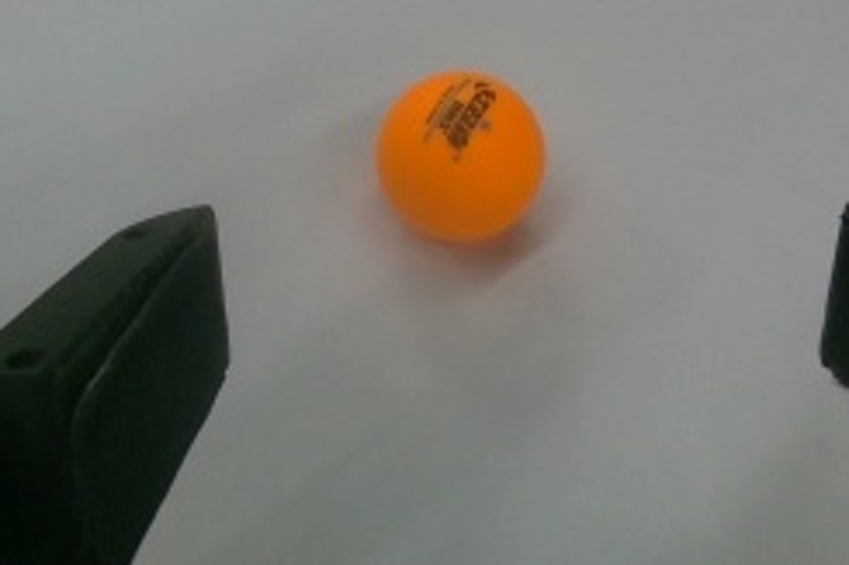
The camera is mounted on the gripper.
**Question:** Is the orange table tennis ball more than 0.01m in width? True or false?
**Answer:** true

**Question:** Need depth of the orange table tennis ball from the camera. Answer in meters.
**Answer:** 0.161m

